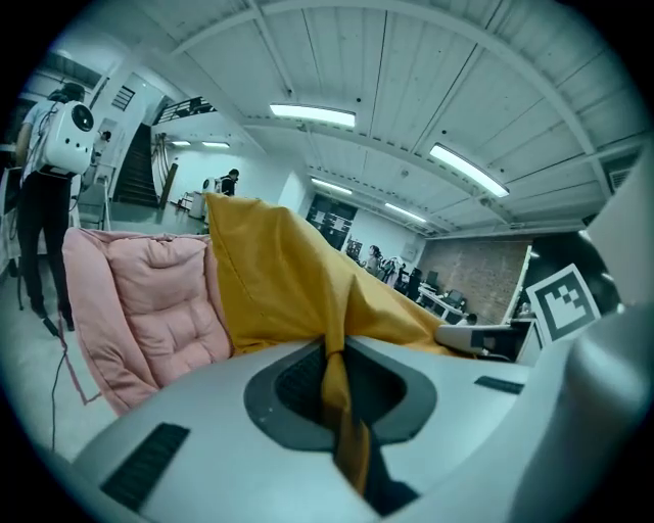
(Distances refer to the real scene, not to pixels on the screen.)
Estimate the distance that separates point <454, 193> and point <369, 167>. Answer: Around 1.86 meters
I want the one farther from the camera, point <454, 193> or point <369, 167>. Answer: Point <369, 167>
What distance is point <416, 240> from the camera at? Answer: Around 4.56 meters
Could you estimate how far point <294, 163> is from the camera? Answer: Around 3.45 meters
